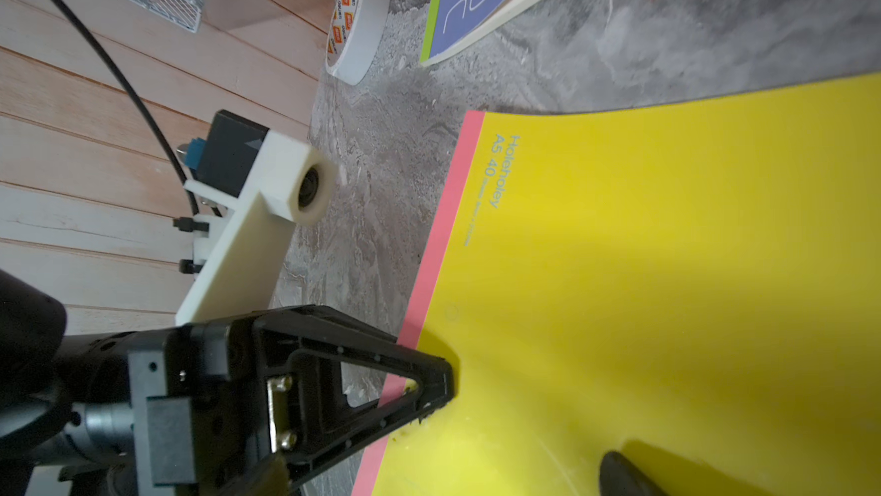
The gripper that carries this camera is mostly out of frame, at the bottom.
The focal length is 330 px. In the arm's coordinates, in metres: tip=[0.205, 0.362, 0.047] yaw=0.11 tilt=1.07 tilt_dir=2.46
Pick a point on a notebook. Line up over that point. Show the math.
Notebook: pixel (678, 299)
Going straight down, the gripper lands at: (529, 453)
Gap right in the image ≈ 0.050 m
Gap up in the image ≈ 0.044 m
Image right, in the arm's axes = (cos(yaw), sin(yaw)) = (cos(0.11), sin(0.11)) = (0.994, 0.110)
Image up, in the arm's axes = (-sin(yaw), cos(yaw)) = (-0.110, 0.994)
Move = gap right × image right + gap up × image up = 0.050 × (0.994, 0.110) + 0.044 × (-0.110, 0.994) = (0.045, 0.049) m
Goal = tip + move = (0.205, 0.362) + (0.045, 0.049) = (0.250, 0.411) m
Distance to move = √(0.045² + 0.049²) = 0.067 m
Already lined up (within 0.02 m)? 0.067 ≥ 0.02, so no
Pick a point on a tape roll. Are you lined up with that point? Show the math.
Tape roll: pixel (359, 16)
Going straight down, the gripper lands at: (529, 453)
Gap right in the image ≈ -0.146 m
Gap up in the image ≈ 0.289 m
Image right, in the arm's axes = (cos(yaw), sin(yaw)) = (cos(0.11), sin(0.11)) = (0.994, 0.110)
Image up, in the arm's axes = (-sin(yaw), cos(yaw)) = (-0.110, 0.994)
Move = gap right × image right + gap up × image up = -0.146 × (0.994, 0.110) + 0.289 × (-0.110, 0.994) = (-0.177, 0.271) m
Goal = tip + move = (0.205, 0.362) + (-0.177, 0.271) = (0.028, 0.633) m
Distance to move = √((-0.177)² + 0.271²) = 0.324 m
Lined up (within 0.02 m)? 0.324 ≥ 0.02, so no
